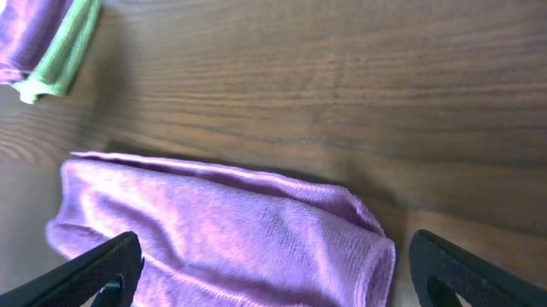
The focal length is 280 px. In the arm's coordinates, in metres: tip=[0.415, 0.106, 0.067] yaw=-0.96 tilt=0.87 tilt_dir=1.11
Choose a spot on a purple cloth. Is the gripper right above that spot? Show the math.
Purple cloth: pixel (259, 239)
Going straight down, the gripper lands at: (326, 249)
Error right in the picture ≈ -0.045 m
Error up in the picture ≈ 0.004 m
Picture right, in the arm's axes = (cos(yaw), sin(yaw)) = (cos(-0.96), sin(-0.96)) = (0.574, -0.819)
Picture up, in the arm's axes = (-sin(yaw), cos(yaw)) = (0.819, 0.574)
Move = error right × picture right + error up × picture up = -0.045 × (0.574, -0.819) + 0.004 × (0.819, 0.574) = (-0.023, 0.039) m
Goal = tip + move = (0.415, 0.106) + (-0.023, 0.039) = (0.392, 0.145) m
Distance to move = √((-0.023)² + 0.039²) = 0.045 m
Lined up (within 0.02 m)? 0.045 ≥ 0.02, so no
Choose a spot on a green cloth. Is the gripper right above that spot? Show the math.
Green cloth: pixel (48, 80)
Going straight down, the gripper lands at: (326, 249)
Error right in the picture ≈ -0.367 m
Error up in the picture ≈ 0.205 m
Picture right, in the arm's axes = (cos(yaw), sin(yaw)) = (cos(-0.96), sin(-0.96)) = (0.574, -0.819)
Picture up, in the arm's axes = (-sin(yaw), cos(yaw)) = (0.819, 0.574)
Move = error right × picture right + error up × picture up = -0.367 × (0.574, -0.819) + 0.205 × (0.819, 0.574) = (-0.043, 0.418) m
Goal = tip + move = (0.415, 0.106) + (-0.043, 0.418) = (0.372, 0.524) m
Distance to move = √((-0.043)² + 0.418²) = 0.420 m
Lined up (within 0.02 m)? 0.420 ≥ 0.02, so no
